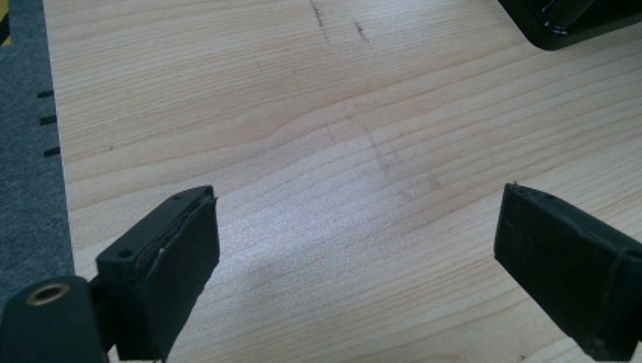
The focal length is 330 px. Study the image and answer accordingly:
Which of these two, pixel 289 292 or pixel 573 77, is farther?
pixel 573 77

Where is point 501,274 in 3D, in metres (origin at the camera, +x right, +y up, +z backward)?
(0.081, -0.042, -0.147)

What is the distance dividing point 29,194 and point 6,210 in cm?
5.5

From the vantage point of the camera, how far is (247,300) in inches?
5.49

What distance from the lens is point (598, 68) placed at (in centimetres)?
18.9

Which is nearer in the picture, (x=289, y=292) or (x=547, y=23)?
(x=289, y=292)

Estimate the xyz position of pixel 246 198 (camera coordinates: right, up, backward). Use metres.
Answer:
(-0.035, -0.008, -0.155)

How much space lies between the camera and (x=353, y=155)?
164mm

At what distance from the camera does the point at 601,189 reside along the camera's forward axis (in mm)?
163

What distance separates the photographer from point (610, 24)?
0.627 feet

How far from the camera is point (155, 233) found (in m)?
0.069

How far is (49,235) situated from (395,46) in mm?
869

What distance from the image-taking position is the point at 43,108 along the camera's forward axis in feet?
2.739

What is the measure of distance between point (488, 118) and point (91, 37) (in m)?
0.224

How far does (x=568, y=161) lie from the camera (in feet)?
0.550

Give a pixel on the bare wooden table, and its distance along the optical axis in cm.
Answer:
[303,114], 17.1 cm

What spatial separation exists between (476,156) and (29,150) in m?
1.012

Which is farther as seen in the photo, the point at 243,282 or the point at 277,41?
the point at 277,41
